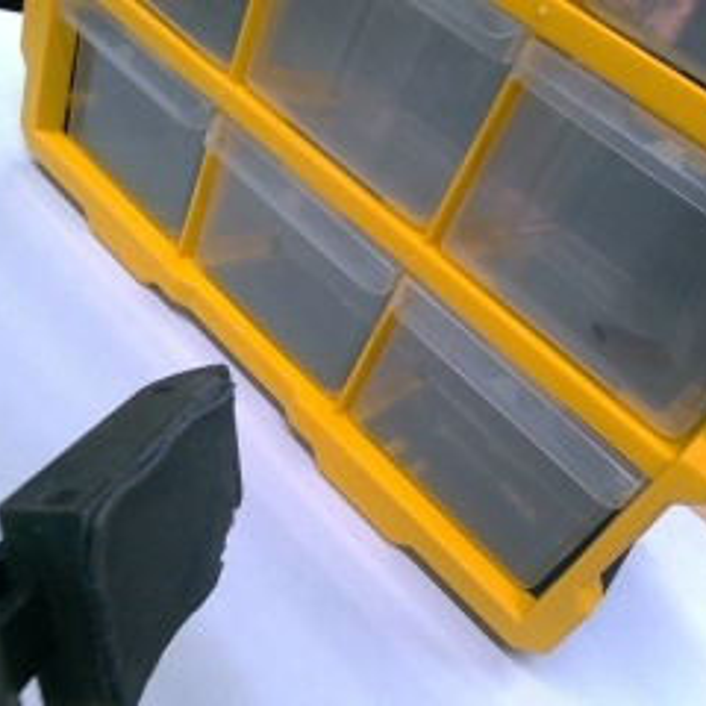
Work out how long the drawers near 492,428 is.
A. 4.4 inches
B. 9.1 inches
A

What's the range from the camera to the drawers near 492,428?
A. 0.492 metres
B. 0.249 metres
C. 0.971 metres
B

